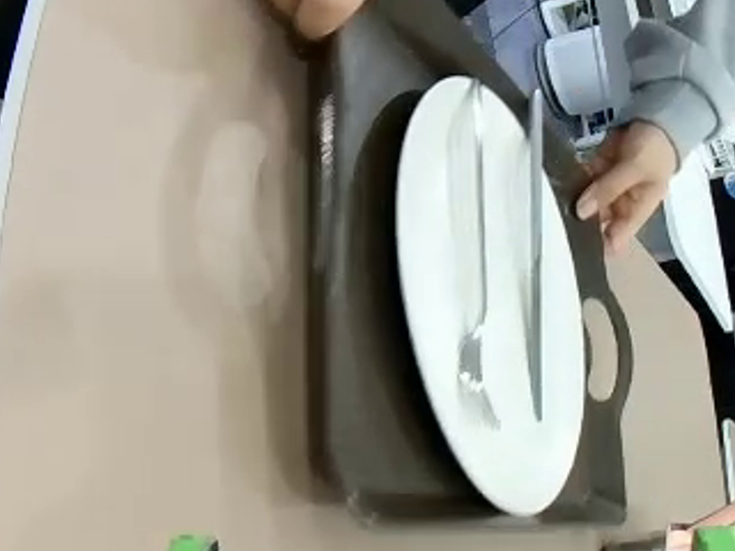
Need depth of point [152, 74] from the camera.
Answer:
Point [152, 74] sits about 30.5 centimeters away.
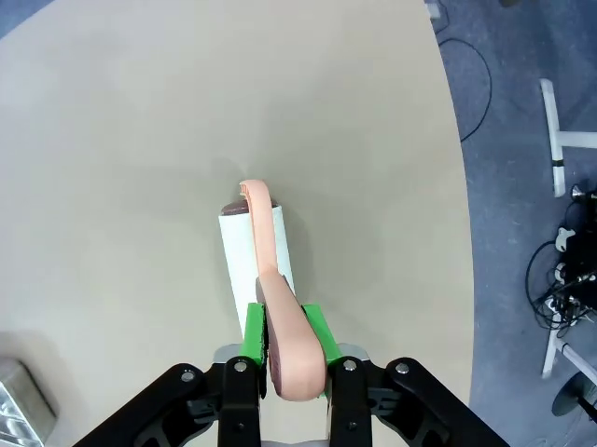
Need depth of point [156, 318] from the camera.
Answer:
Point [156, 318] sits about 28.1 centimeters away.
